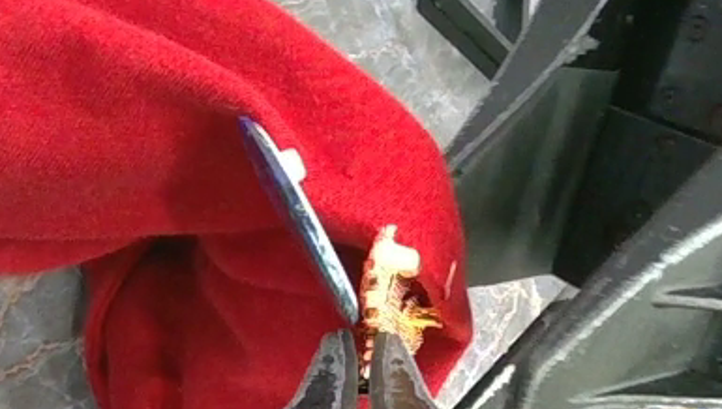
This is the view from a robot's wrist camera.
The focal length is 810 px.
point (x=330, y=34) camera range = 36.4 cm
depth offset point (x=634, y=44) relative to point (x=235, y=64) = 4.7 cm
measured distance point (x=330, y=34) to point (x=557, y=338) = 24.7 cm
real distance point (x=634, y=44) to point (x=629, y=318) = 8.8 cm
